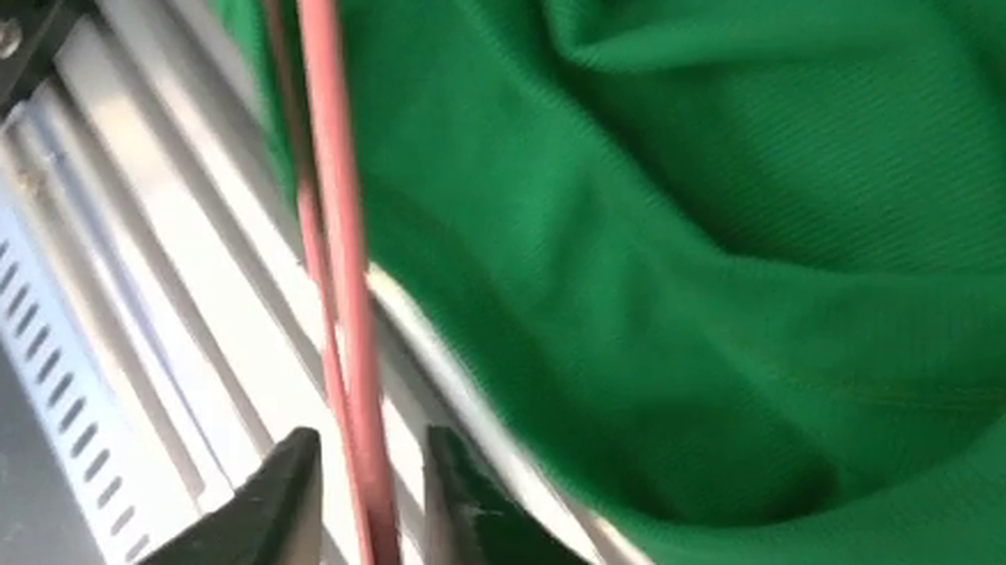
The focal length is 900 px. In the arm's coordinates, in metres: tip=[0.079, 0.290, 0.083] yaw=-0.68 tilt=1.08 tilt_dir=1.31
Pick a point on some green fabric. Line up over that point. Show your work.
Green fabric: at (740, 58)
Where the gripper would land: (524, 433)
Offset right in the image ≈ 0.049 m
Offset up in the image ≈ 0.069 m
Image right, in the arm's axes = (cos(yaw), sin(yaw)) = (cos(-0.68), sin(-0.68)) = (0.778, -0.629)
Image up, in the arm's axes = (-sin(yaw), cos(yaw)) = (0.629, 0.778)
Move = offset right · image right + offset up · image up = 0.049 · (0.778, -0.629) + 0.069 · (0.629, 0.778) = (0.082, 0.023) m
Target = tip + move = (0.079, 0.290) + (0.082, 0.023) = (0.161, 0.313) m
Distance to move = √(0.082² + 0.023²) = 0.085 m
Lined up before moving (within 0.02 m)? 0.085 ≥ 0.02, so no
